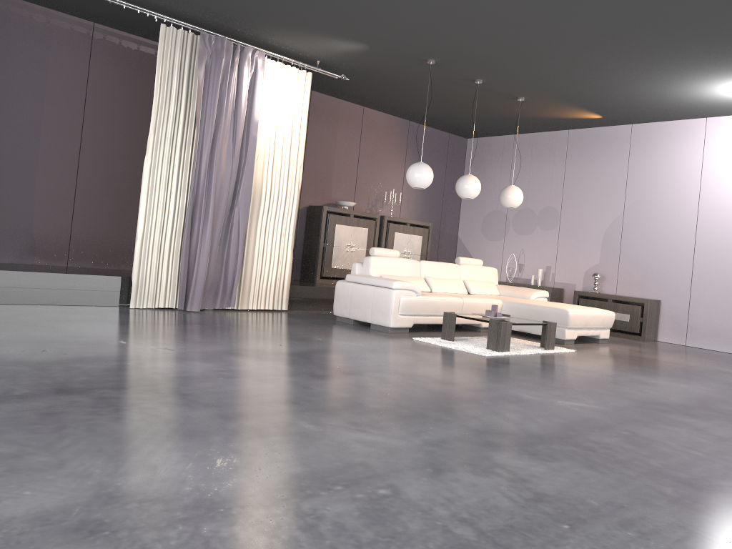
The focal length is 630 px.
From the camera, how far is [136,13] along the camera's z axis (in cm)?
655

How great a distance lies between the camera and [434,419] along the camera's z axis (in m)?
3.07

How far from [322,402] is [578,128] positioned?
25.4 feet

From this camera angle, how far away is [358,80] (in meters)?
8.21

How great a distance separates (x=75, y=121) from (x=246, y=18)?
7.35 ft

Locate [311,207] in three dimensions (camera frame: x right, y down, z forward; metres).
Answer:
(-0.77, -0.50, 8.94)

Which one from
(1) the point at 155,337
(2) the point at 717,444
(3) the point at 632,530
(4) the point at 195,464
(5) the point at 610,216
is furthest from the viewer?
(5) the point at 610,216

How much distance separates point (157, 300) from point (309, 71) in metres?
3.48

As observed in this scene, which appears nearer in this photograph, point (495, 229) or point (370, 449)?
point (370, 449)

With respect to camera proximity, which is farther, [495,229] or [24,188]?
[495,229]

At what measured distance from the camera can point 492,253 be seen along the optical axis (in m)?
10.7

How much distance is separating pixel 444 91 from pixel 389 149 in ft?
6.30

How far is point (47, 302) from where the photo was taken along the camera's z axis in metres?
5.87

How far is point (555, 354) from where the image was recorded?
5.99 m

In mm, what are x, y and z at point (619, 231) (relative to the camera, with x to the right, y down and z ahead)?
(3619, -161, 9043)

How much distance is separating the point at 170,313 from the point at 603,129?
6719 millimetres

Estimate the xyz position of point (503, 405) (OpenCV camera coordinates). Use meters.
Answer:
(0.77, 0.91, 3.54)

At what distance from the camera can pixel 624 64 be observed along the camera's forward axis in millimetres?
6586

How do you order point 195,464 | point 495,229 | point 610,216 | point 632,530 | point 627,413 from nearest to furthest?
1. point 632,530
2. point 195,464
3. point 627,413
4. point 610,216
5. point 495,229

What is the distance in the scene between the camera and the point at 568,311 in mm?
6880

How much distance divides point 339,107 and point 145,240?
4030 mm

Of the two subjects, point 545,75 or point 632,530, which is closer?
point 632,530

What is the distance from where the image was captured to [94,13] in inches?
262
